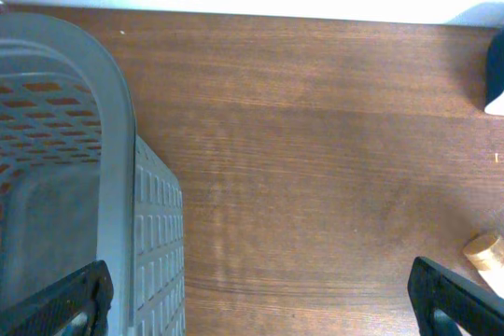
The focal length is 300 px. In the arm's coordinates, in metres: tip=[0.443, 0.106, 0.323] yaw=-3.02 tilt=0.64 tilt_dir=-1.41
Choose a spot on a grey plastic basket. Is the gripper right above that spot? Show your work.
Grey plastic basket: pixel (56, 140)
Where the gripper would land: (266, 237)
Gap right in the picture: about -0.238 m
Gap up in the picture: about 0.107 m
Picture right, in the arm's axes = (cos(yaw), sin(yaw)) = (cos(-3.02), sin(-3.02)) = (-0.993, -0.121)
Picture up, in the arm's axes = (-sin(yaw), cos(yaw)) = (0.121, -0.993)
Move = gap right * picture right + gap up * picture up = -0.238 * (-0.993, -0.121) + 0.107 * (0.121, -0.993) = (0.249, -0.077) m
Target = tip + move = (0.443, 0.106) + (0.249, -0.077) = (0.692, 0.029) m
Distance to move = sqrt(0.249^2 + (-0.077)^2) = 0.261 m
Lined up (within 0.02 m)? 0.261 >= 0.02, so no
